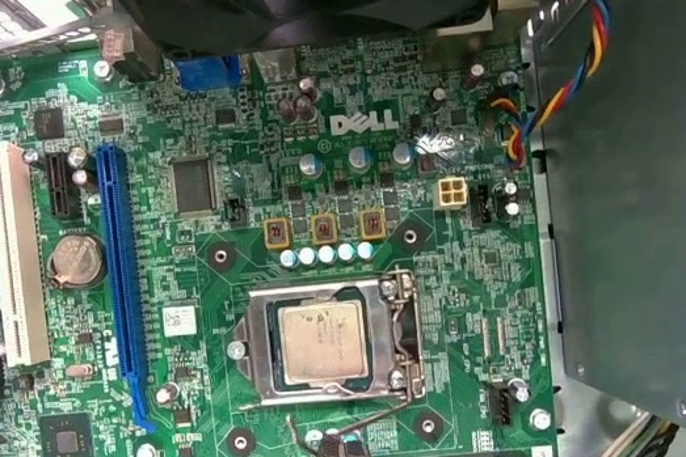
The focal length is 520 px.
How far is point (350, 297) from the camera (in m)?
0.20
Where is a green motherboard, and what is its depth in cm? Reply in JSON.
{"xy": [286, 240], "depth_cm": 20.0}
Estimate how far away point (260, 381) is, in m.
0.21
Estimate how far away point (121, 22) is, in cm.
18.2
